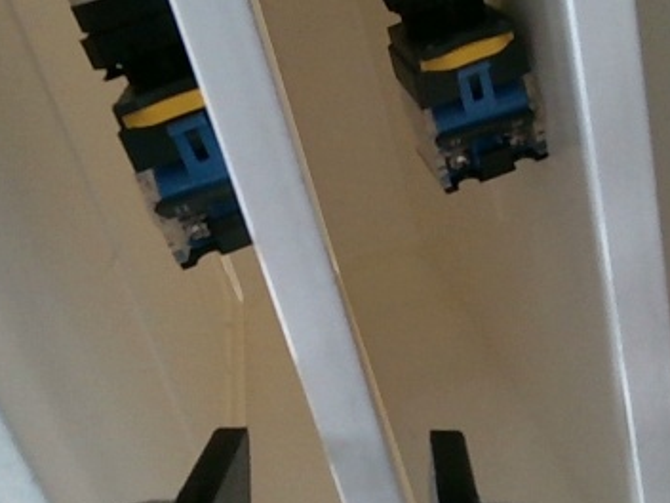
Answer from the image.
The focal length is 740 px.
1. What distance separates pixel 39,397 from the camera?
approximately 0.16 metres
2. Which lies at the greater depth: pixel 465,132 or pixel 124,115?
pixel 465,132
3. How big is the depth gap between pixel 602,488 and pixel 227,471?
approximately 0.07 metres
